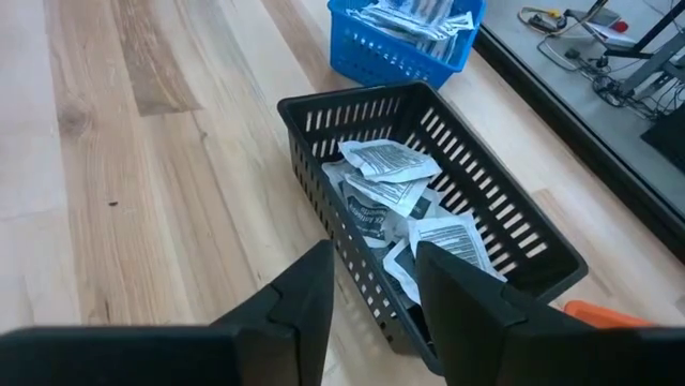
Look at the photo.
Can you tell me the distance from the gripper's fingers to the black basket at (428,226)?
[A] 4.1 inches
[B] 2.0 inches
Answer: A
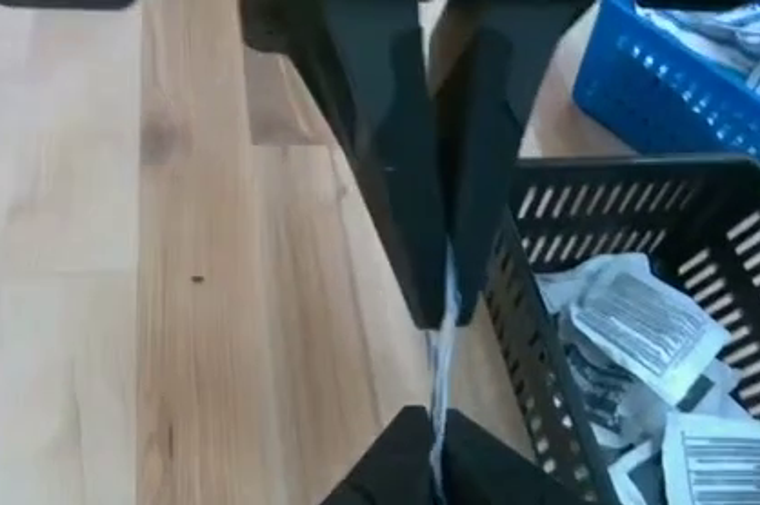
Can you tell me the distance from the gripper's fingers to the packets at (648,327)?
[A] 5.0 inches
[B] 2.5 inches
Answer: A
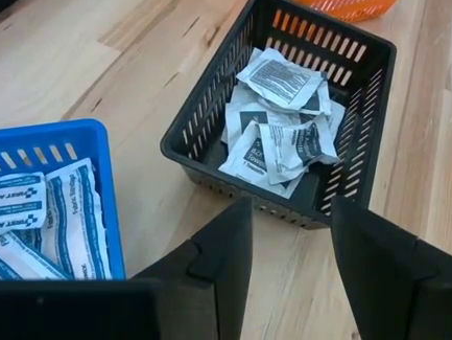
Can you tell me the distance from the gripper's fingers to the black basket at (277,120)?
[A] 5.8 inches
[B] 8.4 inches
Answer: A
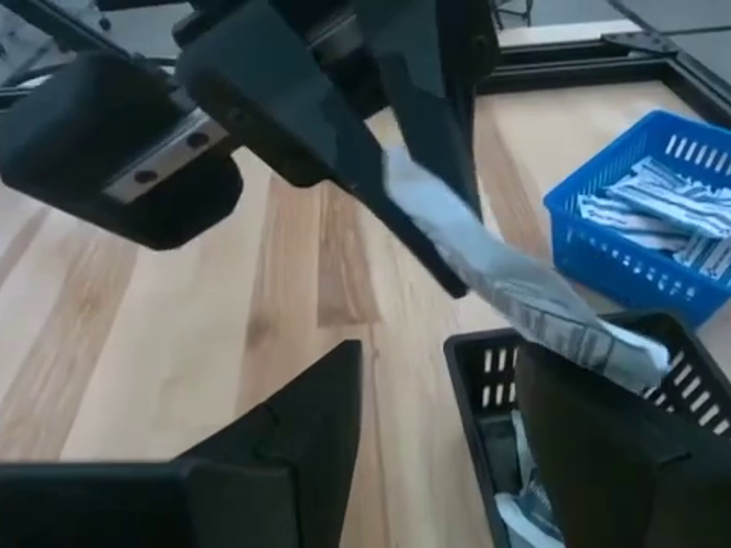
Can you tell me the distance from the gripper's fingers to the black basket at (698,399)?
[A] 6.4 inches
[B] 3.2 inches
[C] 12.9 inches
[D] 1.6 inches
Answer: A
